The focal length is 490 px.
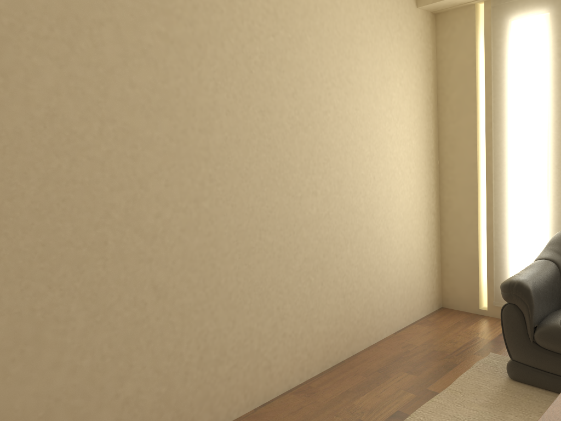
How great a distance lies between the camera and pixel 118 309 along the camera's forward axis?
2.28m

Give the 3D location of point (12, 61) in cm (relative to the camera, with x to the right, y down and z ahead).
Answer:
(-106, -59, 192)

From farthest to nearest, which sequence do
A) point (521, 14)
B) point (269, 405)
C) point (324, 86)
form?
1. point (521, 14)
2. point (324, 86)
3. point (269, 405)

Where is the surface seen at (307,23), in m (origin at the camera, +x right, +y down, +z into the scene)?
(0.17, -1.18, 3.08)

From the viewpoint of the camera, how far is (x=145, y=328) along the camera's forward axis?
7.81 ft

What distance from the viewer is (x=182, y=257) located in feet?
8.24

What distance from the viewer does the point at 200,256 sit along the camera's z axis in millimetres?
2586

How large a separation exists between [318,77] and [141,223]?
5.09ft

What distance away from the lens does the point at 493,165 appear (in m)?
3.95

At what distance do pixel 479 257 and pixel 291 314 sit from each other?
1.98 meters

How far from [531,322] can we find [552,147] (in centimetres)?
145

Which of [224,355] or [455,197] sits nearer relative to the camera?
[224,355]

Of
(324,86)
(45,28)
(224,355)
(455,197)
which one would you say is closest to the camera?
(45,28)

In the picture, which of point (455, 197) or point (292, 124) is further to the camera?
point (455, 197)

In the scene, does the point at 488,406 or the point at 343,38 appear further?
the point at 343,38

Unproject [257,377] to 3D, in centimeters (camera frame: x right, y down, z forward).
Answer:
(-14, 100, 291)

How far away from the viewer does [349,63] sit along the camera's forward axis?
11.1 ft

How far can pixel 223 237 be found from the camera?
269 cm

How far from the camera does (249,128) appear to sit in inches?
110

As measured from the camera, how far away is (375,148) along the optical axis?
11.9 ft

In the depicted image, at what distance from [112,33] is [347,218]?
1.95 meters

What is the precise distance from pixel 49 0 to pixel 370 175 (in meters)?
2.36

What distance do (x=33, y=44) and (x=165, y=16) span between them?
0.66 metres
